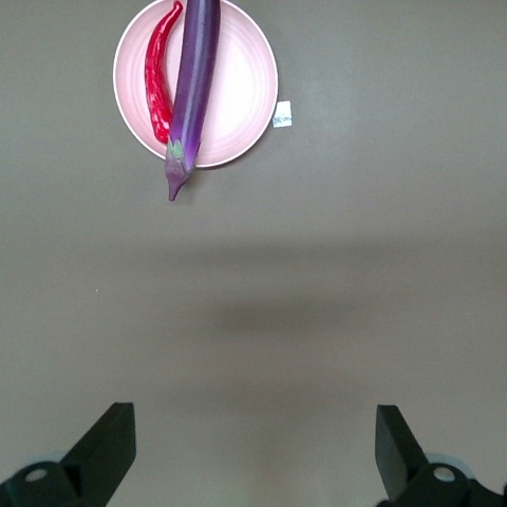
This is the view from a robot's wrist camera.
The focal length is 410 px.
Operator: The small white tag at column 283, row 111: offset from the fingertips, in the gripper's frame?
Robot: 1.0 centimeters to the right, then 21.7 centimeters up, then 37.6 centimeters forward
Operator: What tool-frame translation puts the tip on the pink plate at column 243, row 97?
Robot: 4.0 centimeters to the left, then 23.1 centimeters up, then 36.8 centimeters forward
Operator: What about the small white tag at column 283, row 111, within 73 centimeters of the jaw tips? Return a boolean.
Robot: true
